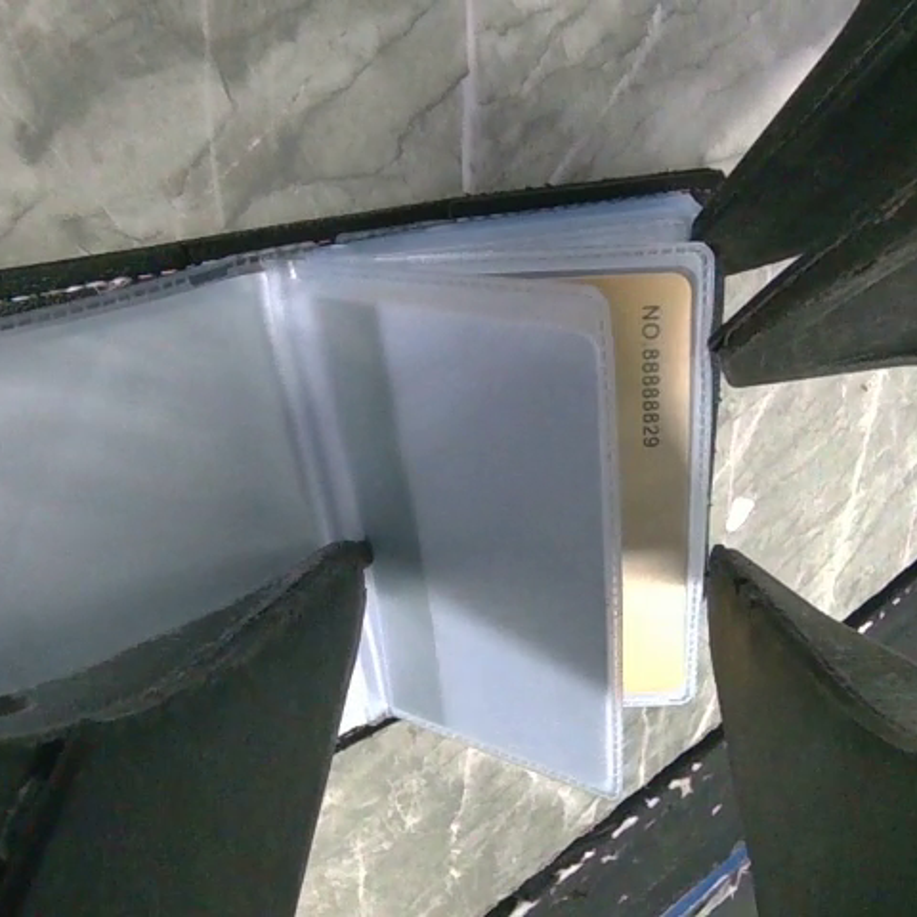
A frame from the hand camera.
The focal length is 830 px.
the open card holder at x=142, y=258 L-R distance from jaws (meters) = left 0.056
the open card holder at x=142, y=258 along-axis distance ahead of gripper (meters) = 0.017
